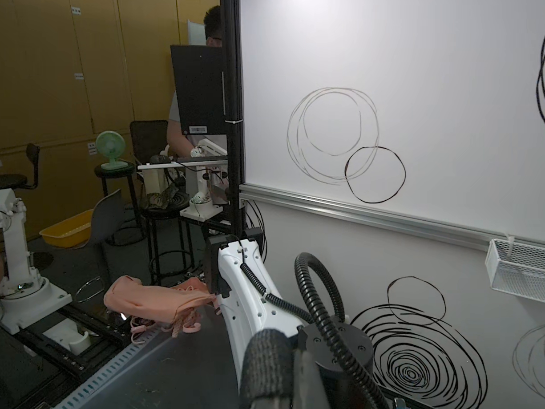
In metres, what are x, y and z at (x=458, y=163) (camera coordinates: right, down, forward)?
(0.341, -0.070, 0.523)

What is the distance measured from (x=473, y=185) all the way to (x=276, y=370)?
0.577 m

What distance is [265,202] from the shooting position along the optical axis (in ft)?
2.518

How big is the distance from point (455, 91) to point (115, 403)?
900 mm

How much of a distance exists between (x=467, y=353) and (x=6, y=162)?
3359 millimetres

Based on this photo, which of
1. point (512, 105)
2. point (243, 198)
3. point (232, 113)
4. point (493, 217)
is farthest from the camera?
point (243, 198)

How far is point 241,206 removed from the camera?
0.792 m

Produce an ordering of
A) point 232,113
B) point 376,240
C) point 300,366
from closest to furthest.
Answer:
point 300,366, point 376,240, point 232,113

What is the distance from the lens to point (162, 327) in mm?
869

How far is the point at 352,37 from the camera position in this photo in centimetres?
54.8

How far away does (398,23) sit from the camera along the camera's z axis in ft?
1.655

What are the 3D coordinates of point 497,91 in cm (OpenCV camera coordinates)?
(37.2, -17.4, 46.4)

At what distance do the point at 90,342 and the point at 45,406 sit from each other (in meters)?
0.162

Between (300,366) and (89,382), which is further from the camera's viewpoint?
(89,382)

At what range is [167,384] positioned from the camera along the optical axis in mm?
716

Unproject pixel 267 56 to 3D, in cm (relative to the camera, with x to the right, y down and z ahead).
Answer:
(-0.8, -29.9, 64.3)

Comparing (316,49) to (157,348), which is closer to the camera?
(316,49)

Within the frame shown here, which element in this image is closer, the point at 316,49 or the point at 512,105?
the point at 512,105

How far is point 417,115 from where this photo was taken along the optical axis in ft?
1.747

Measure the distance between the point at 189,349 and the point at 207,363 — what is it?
0.235 feet

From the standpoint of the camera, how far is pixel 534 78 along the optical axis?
0.437m

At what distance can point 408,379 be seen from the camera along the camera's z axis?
2.346 feet

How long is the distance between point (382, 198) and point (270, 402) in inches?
23.23
